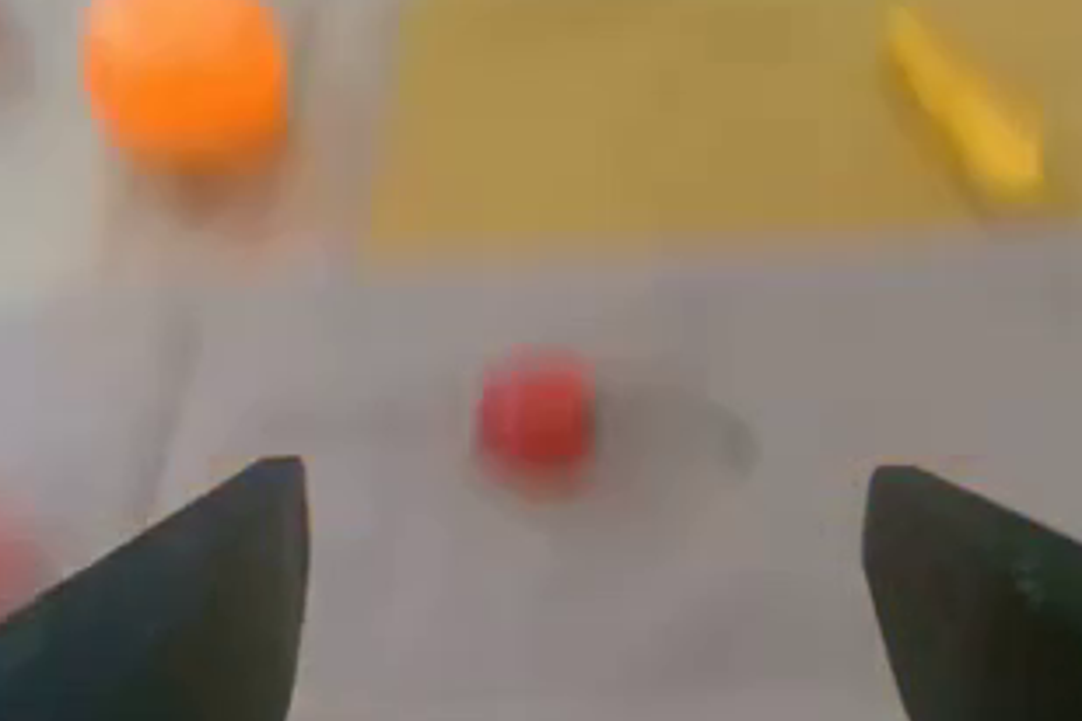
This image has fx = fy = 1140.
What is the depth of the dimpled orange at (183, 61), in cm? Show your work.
Physical size ≈ 5.0 cm
Opposite edges: (82, 61), (285, 61)
Size in pixels = 285 - 82 = 203 px
Depth = focal length * physical size / size in pixels = 1140 * 5.0 / 203 = 28.1 cm
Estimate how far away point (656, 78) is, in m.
0.300
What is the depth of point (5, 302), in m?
0.300
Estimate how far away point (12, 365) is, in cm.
29.7
